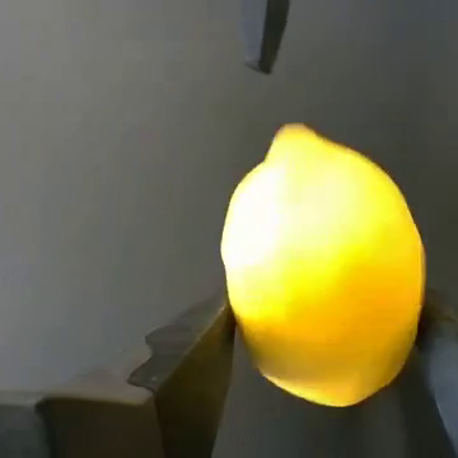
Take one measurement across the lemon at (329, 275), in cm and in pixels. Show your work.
Physical size ≈ 4.5 cm
Edges: (225, 223), (417, 319)
Apparent size = √((417 - 225)² + (319 - 223)²) = 215 px
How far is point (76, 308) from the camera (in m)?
0.135
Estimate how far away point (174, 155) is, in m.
0.160
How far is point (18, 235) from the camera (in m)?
0.150
